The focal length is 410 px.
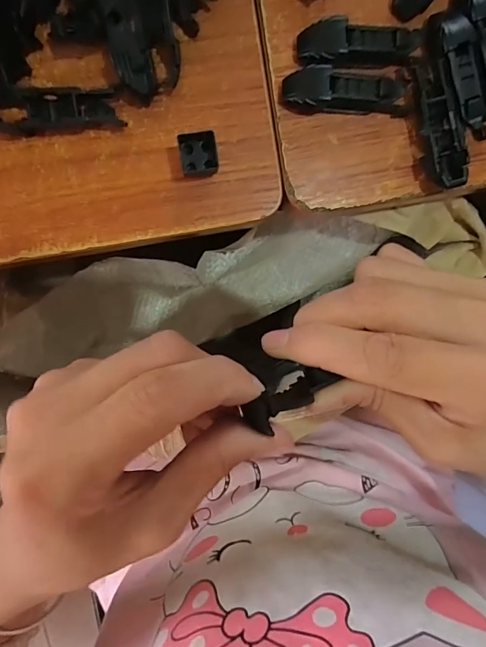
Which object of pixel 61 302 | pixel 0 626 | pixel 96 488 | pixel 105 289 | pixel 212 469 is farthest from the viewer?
pixel 105 289

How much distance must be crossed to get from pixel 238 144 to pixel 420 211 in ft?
0.459

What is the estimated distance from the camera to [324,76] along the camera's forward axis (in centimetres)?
21.8

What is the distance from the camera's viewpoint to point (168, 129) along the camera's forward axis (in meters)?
0.227

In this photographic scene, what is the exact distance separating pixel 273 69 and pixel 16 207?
0.532 feet

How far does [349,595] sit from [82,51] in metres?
0.302

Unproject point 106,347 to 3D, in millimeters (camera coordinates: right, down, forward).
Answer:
(-116, 20, 346)

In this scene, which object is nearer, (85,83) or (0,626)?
(0,626)

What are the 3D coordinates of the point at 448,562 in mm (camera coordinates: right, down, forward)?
(115, 134, 228)

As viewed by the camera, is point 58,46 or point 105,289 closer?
point 58,46

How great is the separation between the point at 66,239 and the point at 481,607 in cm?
27.3

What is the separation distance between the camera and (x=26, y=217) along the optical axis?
22.6cm

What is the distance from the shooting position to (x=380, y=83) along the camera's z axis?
0.223 m

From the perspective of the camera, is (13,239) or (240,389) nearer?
(240,389)

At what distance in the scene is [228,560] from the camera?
0.730 feet

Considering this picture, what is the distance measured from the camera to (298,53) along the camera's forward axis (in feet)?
0.741

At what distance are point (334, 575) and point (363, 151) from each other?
9.03 inches

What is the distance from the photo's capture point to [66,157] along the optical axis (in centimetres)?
22.4

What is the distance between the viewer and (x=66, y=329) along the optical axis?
30.3 cm

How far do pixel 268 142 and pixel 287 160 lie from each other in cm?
1.5

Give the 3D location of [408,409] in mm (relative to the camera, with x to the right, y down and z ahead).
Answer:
(59, 31, 146)

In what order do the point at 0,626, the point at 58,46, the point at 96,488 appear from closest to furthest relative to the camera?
1. the point at 96,488
2. the point at 0,626
3. the point at 58,46

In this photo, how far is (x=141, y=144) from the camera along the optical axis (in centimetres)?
22.7
